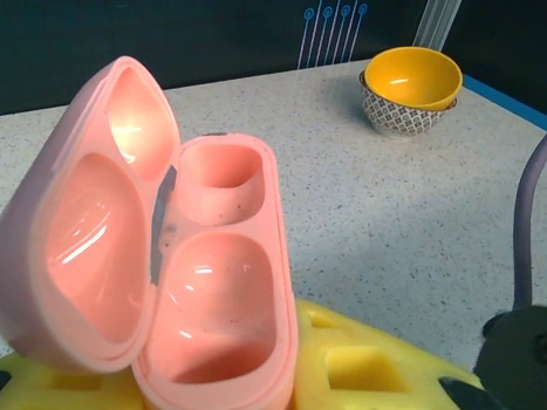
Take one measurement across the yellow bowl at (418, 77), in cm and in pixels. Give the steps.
Actual size ≈ 11.0 cm
Edges: (368, 65), (459, 87)
Apparent size = √((459 - 368)² + (87 - 65)²) = 94 px
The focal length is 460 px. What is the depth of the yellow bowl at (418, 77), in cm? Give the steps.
Distance from the camera = focal length × actual size / apparent size = 460 × 11.0 / 94 = 53.8 cm
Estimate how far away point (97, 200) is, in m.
0.062
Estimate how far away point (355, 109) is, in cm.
63.6
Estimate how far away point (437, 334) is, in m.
0.349
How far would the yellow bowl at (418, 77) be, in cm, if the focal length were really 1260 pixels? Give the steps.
Distance from the camera = focal length × actual size / apparent size = 1260 × 11.0 / 94 = 147.4 cm
